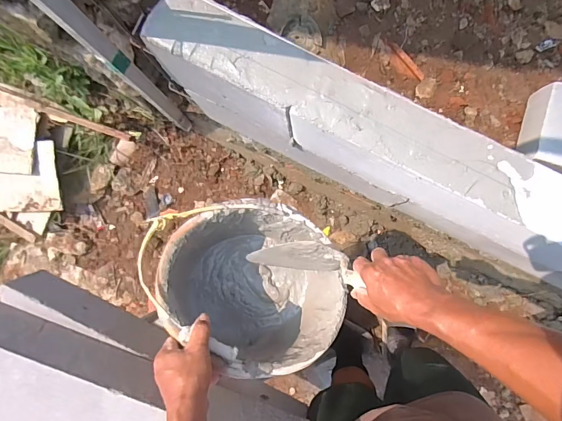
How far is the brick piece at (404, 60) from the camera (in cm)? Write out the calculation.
Opposite edges: (389, 41), (422, 80)
True span: about 13.7 cm
Apparent span = sqrt((422 - 389)^2 + (80 - 41)^2) = 51 px
Focal length: about 370 px
Distance from the camera = focal length * true span / apparent span = 370 * 13.7 / 51 = 99.4 cm
